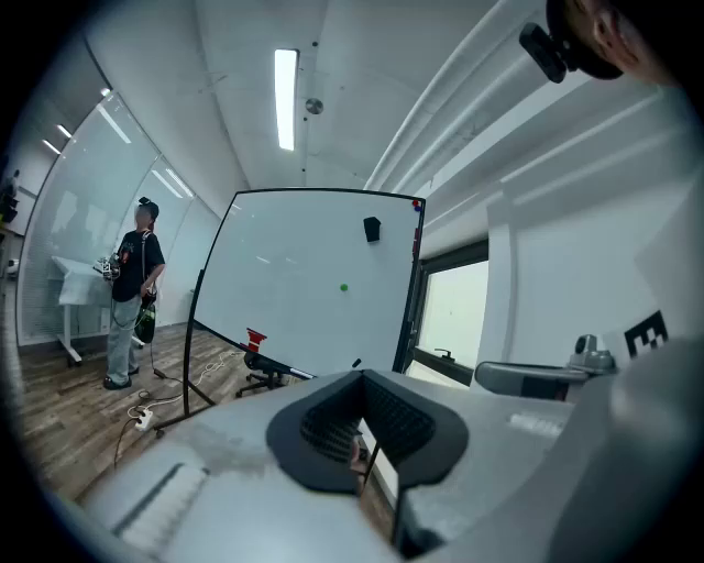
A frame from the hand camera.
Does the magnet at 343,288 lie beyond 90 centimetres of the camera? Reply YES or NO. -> NO
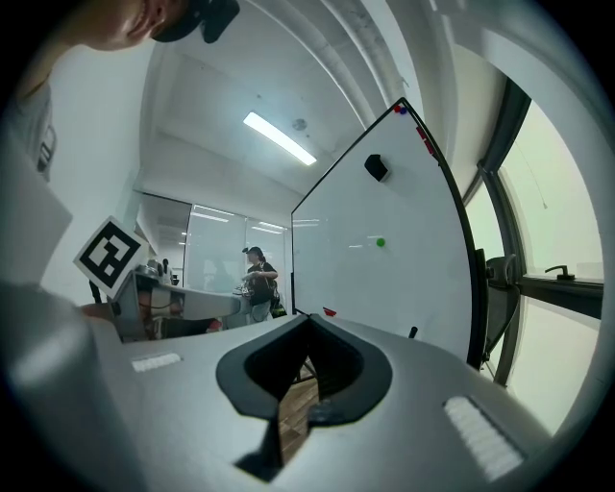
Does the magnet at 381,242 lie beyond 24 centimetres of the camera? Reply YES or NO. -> YES
